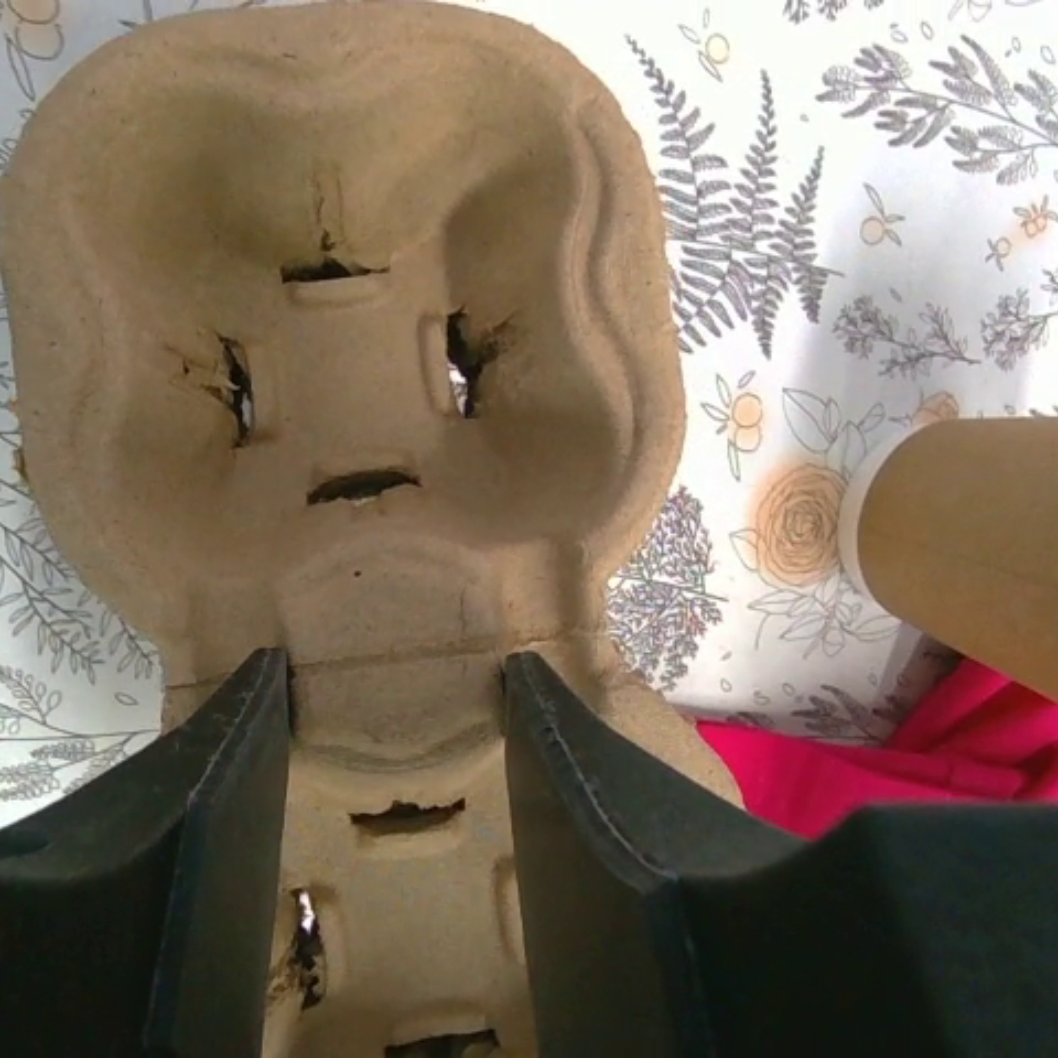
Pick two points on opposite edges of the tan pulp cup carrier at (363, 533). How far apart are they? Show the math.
True size ~ 9.3 cm
Edges: (79, 571), (665, 493)
Apparent size = sqrt((665 - 79)**2 + (571 - 493)**2) = 591 px
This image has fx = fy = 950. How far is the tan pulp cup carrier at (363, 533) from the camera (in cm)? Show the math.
Distance from the camera = focal length * true size / apparent size = 950 * 9.3 / 591 = 14.9 cm
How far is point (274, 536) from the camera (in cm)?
16.0
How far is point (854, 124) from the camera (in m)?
0.274
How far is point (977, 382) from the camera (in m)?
0.308
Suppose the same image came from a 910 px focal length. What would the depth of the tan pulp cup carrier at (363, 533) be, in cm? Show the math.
Distance from the camera = focal length * true size / apparent size = 910 * 9.3 / 591 = 14.3 cm
